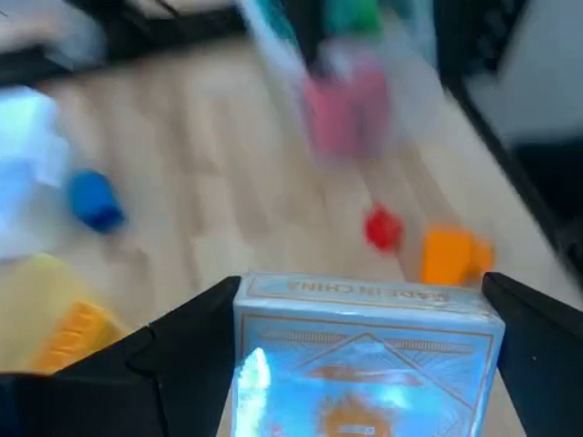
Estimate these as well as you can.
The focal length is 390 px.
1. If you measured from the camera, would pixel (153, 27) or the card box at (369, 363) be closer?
card box at (369, 363)
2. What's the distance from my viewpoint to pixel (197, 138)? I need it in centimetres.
46.0
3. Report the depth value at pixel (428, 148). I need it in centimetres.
41.5
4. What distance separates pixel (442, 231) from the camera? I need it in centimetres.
32.9
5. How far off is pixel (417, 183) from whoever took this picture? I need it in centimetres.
39.5
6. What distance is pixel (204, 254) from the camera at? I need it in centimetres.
38.4
